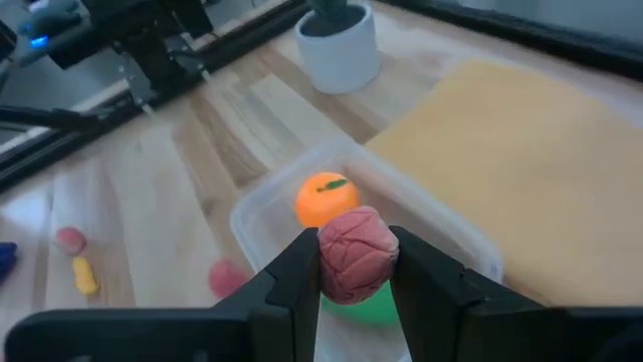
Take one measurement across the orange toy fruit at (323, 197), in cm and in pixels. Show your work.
Physical span ≈ 4.9 cm
Edges: (296, 212), (350, 183)
Span in pixels = √((350 − 296)² + (212 − 183)²) = 61 px
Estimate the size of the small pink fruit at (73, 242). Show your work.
Physical span ≈ 3.2 cm
Edges: (60, 229), (81, 250)
Span in pixels = √((81 − 60)² + (250 − 229)²) = 30 px
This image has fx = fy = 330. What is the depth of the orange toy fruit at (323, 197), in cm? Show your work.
Depth = focal length × physical span ÷ span in pixels = 330 × 4.9 ÷ 61 = 26.5 cm
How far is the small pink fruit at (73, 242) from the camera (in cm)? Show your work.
Depth = focal length × physical span ÷ span in pixels = 330 × 3.2 ÷ 30 = 35.2 cm
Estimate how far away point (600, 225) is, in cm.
20.2
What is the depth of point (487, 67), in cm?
32.2
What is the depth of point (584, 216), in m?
0.21
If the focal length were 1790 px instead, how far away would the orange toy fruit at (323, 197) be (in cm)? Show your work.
Depth = focal length × physical span ÷ span in pixels = 1790 × 4.9 ÷ 61 = 143.8 cm
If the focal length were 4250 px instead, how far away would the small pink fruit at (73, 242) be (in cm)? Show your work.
Depth = focal length × physical span ÷ span in pixels = 4250 × 3.2 ÷ 30 = 453.3 cm
